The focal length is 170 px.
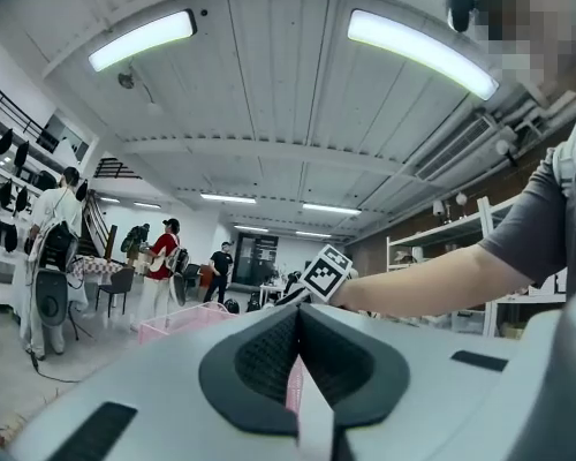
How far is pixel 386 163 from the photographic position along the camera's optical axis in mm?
2198

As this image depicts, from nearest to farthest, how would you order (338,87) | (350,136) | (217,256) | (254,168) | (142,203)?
(338,87) < (350,136) < (254,168) < (217,256) < (142,203)

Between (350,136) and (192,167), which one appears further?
(192,167)

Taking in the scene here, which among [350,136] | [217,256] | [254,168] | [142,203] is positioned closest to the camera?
[350,136]

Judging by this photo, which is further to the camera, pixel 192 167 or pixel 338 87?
pixel 192 167

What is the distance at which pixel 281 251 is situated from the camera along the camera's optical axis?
15.760 feet

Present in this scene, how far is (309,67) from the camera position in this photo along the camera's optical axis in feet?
3.869

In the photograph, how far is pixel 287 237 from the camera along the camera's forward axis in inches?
191.46

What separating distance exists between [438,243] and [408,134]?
6.325 feet

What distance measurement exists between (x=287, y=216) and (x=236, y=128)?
2.793 meters

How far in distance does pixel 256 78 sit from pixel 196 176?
107.42 inches

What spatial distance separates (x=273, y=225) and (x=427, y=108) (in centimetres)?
398.7

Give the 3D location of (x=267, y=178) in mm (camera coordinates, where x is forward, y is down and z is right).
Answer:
(3267, -1013, -395)

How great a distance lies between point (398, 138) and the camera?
1.787 metres

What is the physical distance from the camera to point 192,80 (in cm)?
133.7

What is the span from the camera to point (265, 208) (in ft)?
14.260

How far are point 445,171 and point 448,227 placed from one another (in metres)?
0.788

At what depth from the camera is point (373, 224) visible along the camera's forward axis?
4429 mm

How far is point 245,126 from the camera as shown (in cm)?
199.7

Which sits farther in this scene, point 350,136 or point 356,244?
point 356,244

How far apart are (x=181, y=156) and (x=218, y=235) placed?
2.370 metres

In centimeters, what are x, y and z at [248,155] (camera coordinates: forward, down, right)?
(227.1, -104.4, -55.9)

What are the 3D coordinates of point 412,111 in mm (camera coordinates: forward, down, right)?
(1348, -1263, 1308)
